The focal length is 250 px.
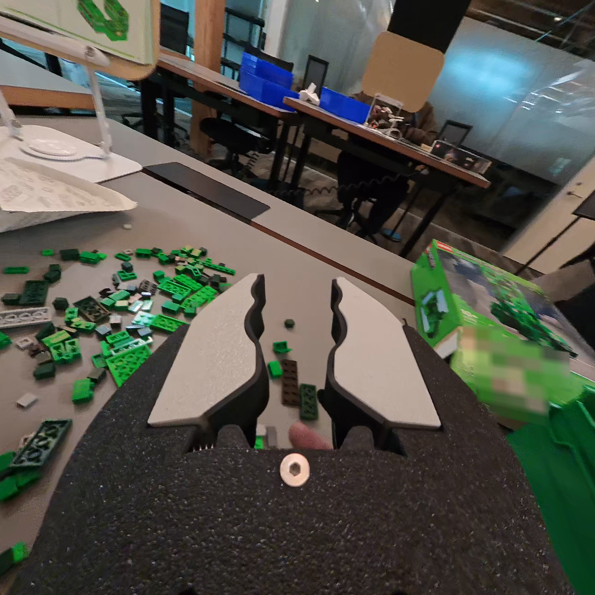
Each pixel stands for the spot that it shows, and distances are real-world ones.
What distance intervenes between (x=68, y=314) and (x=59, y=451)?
121 millimetres

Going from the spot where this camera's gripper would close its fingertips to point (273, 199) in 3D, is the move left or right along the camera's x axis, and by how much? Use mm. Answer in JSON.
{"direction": "left", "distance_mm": 58}

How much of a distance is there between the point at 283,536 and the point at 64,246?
387mm

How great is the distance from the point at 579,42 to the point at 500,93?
60.2cm

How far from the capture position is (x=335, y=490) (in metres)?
0.047

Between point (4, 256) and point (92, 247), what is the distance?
7.4cm

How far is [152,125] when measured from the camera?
1946 mm

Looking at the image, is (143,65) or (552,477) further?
(143,65)

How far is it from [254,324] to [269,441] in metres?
0.154

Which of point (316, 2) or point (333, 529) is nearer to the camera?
point (333, 529)

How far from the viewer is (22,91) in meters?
0.503

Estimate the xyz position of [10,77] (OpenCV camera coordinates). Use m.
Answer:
(-0.601, -0.460, 0.522)

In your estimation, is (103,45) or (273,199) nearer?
(103,45)

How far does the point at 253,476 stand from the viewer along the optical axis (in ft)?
0.158

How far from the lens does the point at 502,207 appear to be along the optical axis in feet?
10.402

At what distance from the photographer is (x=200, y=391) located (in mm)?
68

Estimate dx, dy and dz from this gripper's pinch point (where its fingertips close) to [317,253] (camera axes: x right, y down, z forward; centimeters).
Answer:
(3.8, -7.4, 32.8)

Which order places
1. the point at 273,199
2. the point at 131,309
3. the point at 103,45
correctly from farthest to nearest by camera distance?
the point at 273,199 > the point at 103,45 > the point at 131,309

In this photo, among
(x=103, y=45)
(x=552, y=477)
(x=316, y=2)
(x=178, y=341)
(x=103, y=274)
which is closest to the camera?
(x=178, y=341)

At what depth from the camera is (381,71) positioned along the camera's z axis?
1.233 metres

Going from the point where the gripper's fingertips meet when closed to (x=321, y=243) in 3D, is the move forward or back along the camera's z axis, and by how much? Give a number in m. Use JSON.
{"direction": "forward", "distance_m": 0.359}

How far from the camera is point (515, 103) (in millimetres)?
2646

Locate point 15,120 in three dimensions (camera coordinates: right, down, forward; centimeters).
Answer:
(-48.4, -30.3, 42.7)

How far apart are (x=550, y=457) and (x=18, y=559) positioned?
1.090ft

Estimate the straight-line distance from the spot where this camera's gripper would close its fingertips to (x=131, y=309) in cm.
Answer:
20.9

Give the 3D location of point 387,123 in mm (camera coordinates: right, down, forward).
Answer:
(503, -975, 1399)

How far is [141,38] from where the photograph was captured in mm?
353
